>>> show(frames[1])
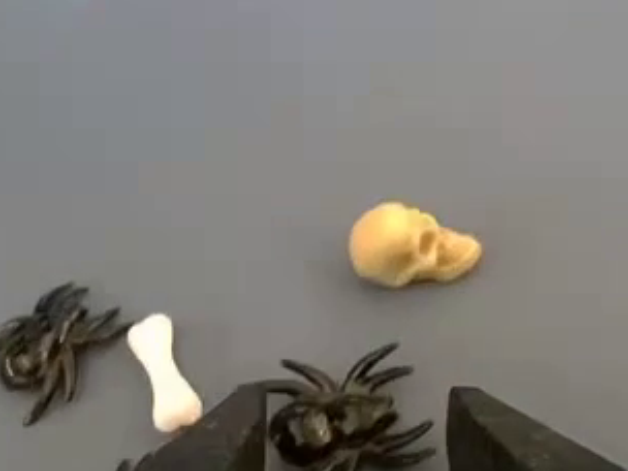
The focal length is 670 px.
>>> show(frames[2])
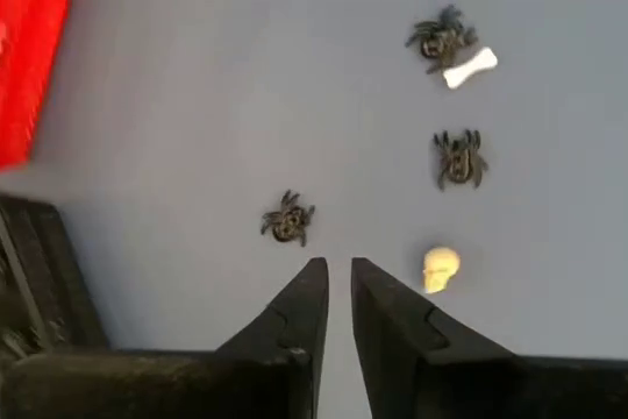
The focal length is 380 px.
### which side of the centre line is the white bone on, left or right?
right

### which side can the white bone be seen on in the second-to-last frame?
left

